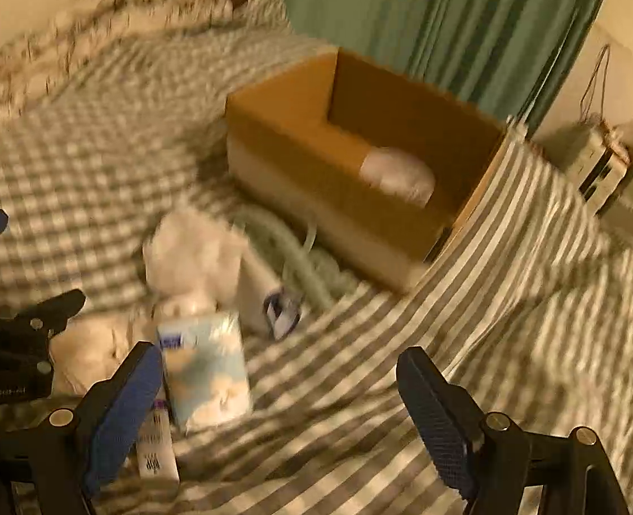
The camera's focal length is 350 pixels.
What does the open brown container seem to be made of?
It seems to be made of cardboard.
The surface at column 364, row 168 vs the surface at column 140, row 459: how much deeper into the scene is the first? Report lengths in cm. Number only.
10.9
Let me know the depth of the surface at column 336, row 344. Report lengths in cm. Number only.
26.5
What's the depth of the open cardboard box seen at column 326, row 163 in this frame? Report lengths in cm. Number only.
24.8
The small white tube seen at column 154, row 451 or the surface at column 71, row 68, farther from camera?
surface at column 71, row 68
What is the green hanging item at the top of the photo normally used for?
It is a curtain, normally used to block light or give privacy.
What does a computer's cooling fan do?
It moves air through the computer to keep its parts from overheating.
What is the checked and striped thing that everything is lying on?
A bed cover or sheet
